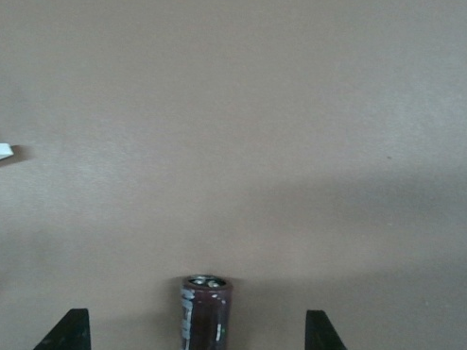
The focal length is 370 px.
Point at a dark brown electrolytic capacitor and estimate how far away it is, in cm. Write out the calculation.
Pixel: (205, 293)
Edge pixels: (182, 337), (226, 339)
Apparent size = sqrt((226 - 182)^2 + (339 - 337)^2) = 44 px
Real size ≈ 2.4 cm
Depth = focal length * real size / apparent size = 370 * 2.4 / 44 = 20.2 cm
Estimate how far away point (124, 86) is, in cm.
22.2
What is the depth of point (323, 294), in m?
0.219
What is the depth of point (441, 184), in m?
0.215
